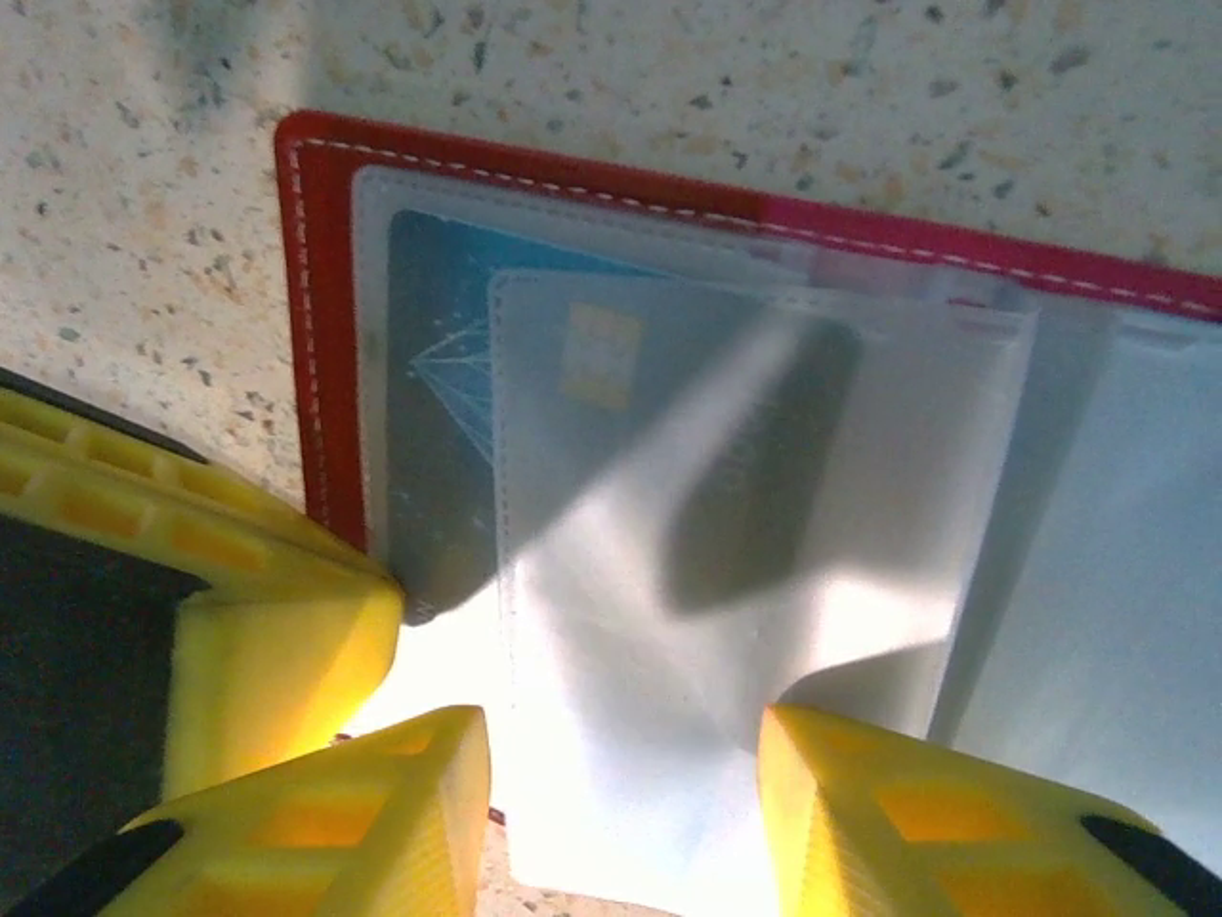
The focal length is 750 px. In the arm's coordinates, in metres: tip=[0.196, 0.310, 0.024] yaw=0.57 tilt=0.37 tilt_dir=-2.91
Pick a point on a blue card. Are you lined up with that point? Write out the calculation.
Blue card: pixel (440, 325)
Where the gripper would land: (648, 699)
Offset right in the image ≈ -0.025 m
Offset up in the image ≈ 0.049 m
Image right, in the arm's axes = (cos(yaw), sin(yaw)) = (cos(0.57), sin(0.57)) = (0.842, 0.540)
Image up, in the arm's axes = (-sin(yaw), cos(yaw)) = (-0.540, 0.842)
Move = offset right * image right + offset up * image up = -0.025 * (0.842, 0.540) + 0.049 * (-0.540, 0.842) = (-0.048, 0.028) m
Goal = tip + move = (0.196, 0.310) + (-0.048, 0.028) = (0.148, 0.338) m
Length of the move = sqrt((-0.048)^2 + 0.028^2) = 0.056 m
Lined up (within 0.02 m)? 0.056 >= 0.02, so no
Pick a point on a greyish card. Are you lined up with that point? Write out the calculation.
Greyish card: pixel (648, 383)
Where the gripper would land: (648, 699)
Offset right in the image ≈ 0.001 m
Offset up in the image ≈ 0.044 m
Image right, in the arm's axes = (cos(yaw), sin(yaw)) = (cos(0.57), sin(0.57)) = (0.842, 0.540)
Image up, in the arm's axes = (-sin(yaw), cos(yaw)) = (-0.540, 0.842)
Move = offset right * image right + offset up * image up = 0.001 * (0.842, 0.540) + 0.044 * (-0.540, 0.842) = (-0.023, 0.038) m
Goal = tip + move = (0.196, 0.310) + (-0.023, 0.038) = (0.173, 0.348) m
Length of the move = sqrt((-0.023)^2 + 0.038^2) = 0.044 m
Lined up (within 0.02 m)? 0.044 >= 0.02, so no
